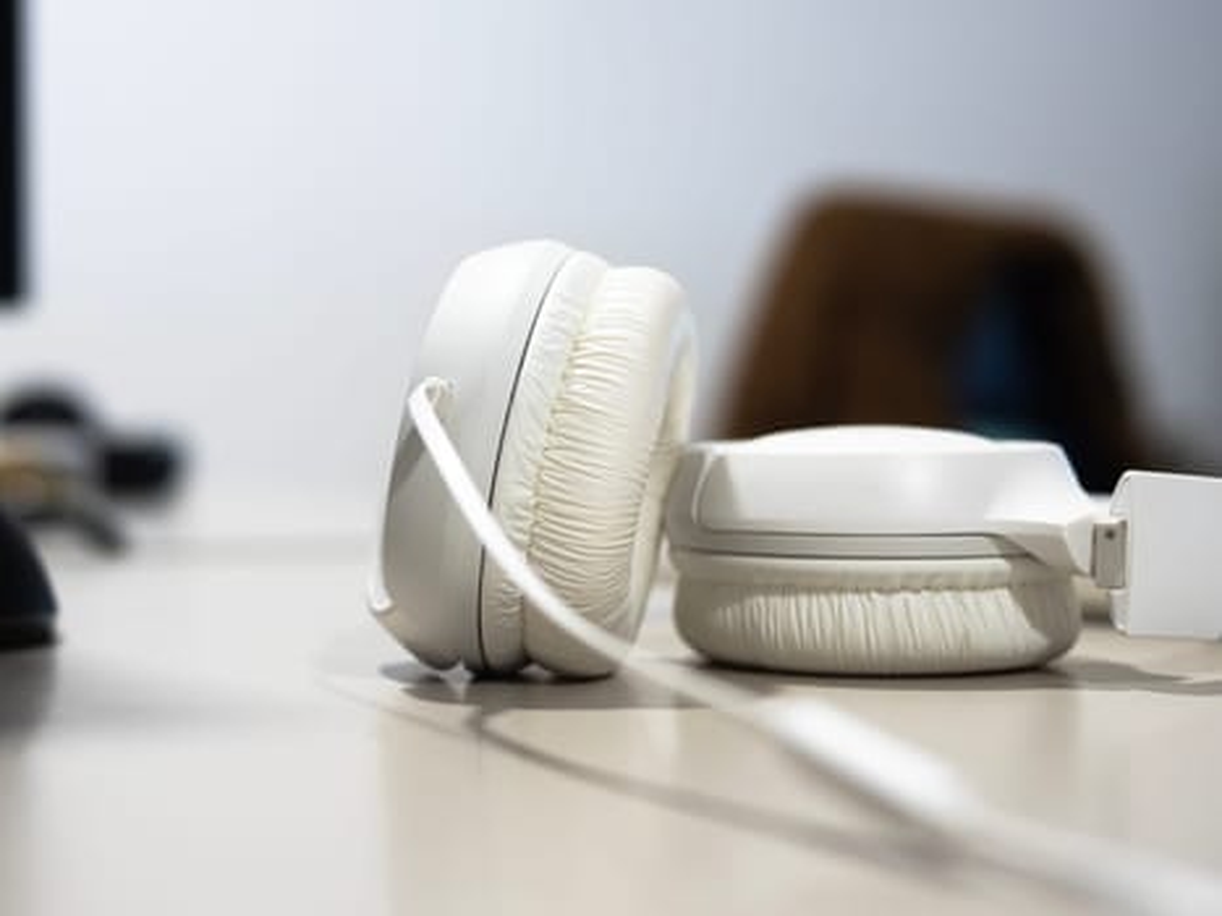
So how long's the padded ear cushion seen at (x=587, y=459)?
0.071 m.
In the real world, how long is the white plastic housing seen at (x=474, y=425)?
0.071 m.
